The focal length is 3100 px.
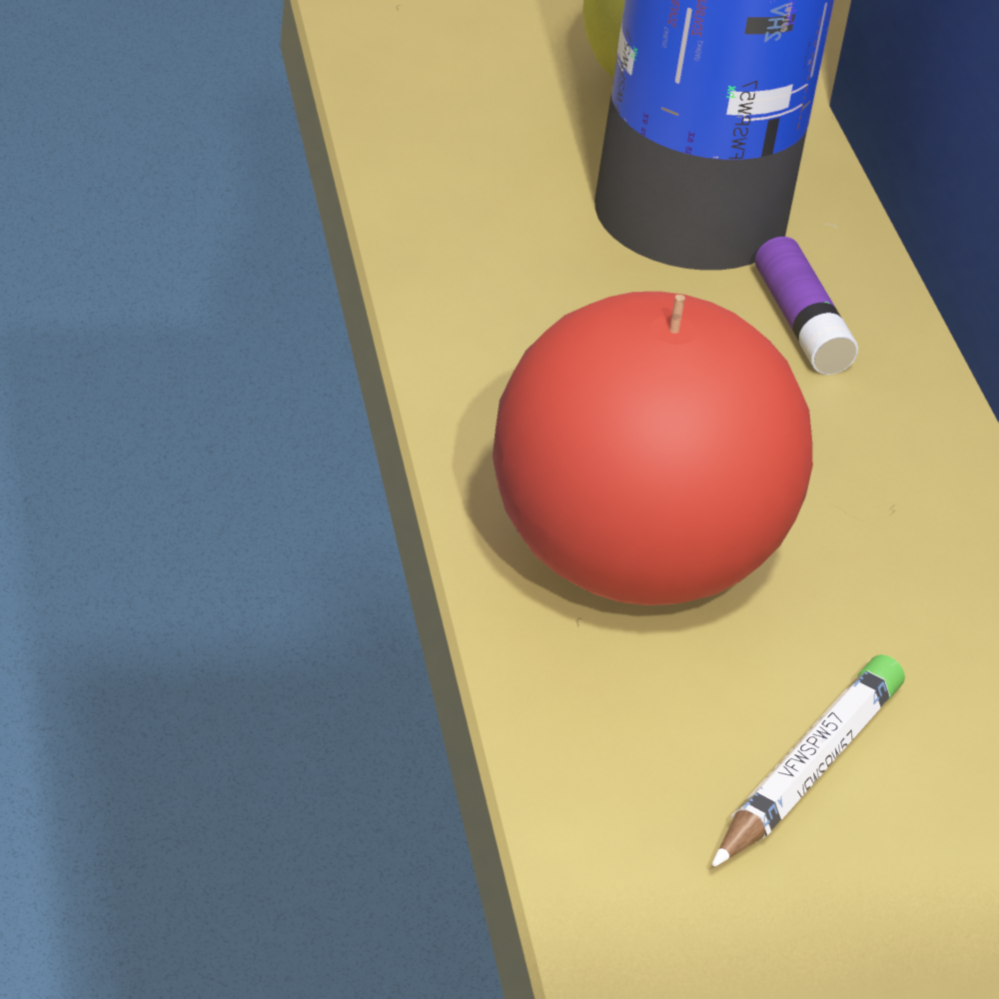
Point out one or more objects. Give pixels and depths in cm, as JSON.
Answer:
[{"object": "pencil", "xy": [811, 755], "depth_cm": 76.1}]

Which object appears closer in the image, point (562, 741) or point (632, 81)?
point (562, 741)

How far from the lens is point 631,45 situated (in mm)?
904

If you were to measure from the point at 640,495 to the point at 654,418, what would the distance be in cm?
1.9

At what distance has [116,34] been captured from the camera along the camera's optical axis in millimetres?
2624

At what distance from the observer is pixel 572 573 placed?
78.8 cm

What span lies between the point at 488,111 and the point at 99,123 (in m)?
1.57

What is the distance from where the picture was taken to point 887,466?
0.87 metres

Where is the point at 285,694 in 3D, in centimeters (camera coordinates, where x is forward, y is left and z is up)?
(202.6, 14.0, -12.8)

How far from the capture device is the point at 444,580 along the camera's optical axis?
81.1cm

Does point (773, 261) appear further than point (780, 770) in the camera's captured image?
Yes

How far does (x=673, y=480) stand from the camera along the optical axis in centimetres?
76.2

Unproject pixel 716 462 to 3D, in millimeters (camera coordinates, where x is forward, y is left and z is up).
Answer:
(763, -53, 9)

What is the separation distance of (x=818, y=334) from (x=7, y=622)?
1.24 metres

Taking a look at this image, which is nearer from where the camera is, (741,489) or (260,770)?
(741,489)

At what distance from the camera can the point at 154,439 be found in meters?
2.21

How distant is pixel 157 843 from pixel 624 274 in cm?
105.3

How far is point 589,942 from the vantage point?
71.9cm
